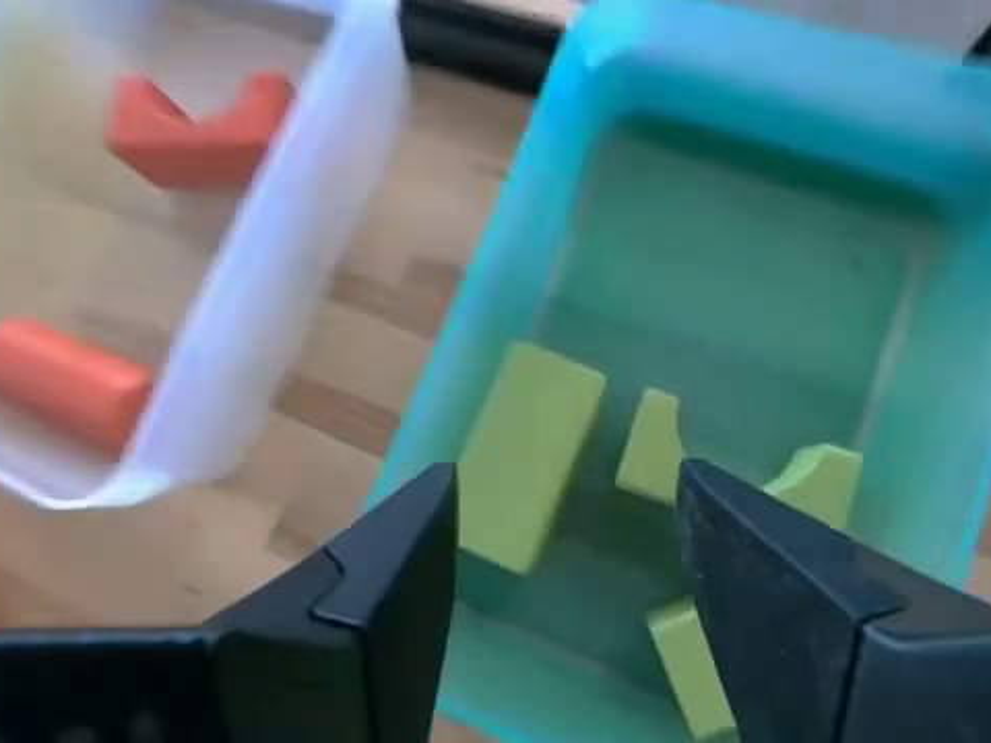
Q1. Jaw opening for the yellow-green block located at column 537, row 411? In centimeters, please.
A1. In reality, the yellow-green block located at column 537, row 411 is 3.1 centimeters wide.

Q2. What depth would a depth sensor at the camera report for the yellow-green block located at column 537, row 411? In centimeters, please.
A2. The estimated depth of the yellow-green block located at column 537, row 411 from the camera is 19.4 centimeters.

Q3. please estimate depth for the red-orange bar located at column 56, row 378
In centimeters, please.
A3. The z-distance from the camera to the red-orange bar located at column 56, row 378 is 22.3 centimeters.

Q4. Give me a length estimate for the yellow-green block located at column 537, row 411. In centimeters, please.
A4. The true length of the yellow-green block located at column 537, row 411, not its pixel size, is 6.1 centimeters.

